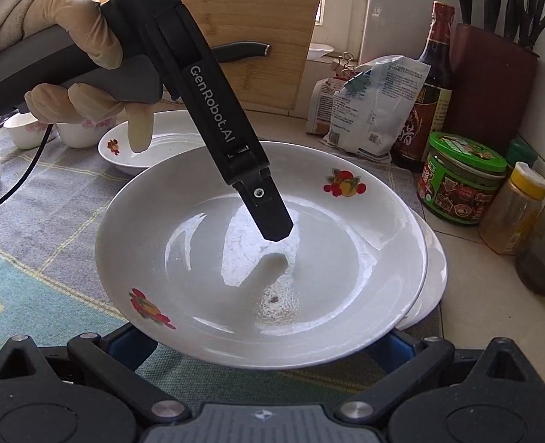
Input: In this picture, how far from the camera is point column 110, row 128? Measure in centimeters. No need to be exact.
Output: The camera is 41 centimeters from point column 110, row 128.
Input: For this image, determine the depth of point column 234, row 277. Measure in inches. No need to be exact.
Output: Close to 6 inches.
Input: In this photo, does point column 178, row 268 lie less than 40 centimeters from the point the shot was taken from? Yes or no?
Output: Yes.
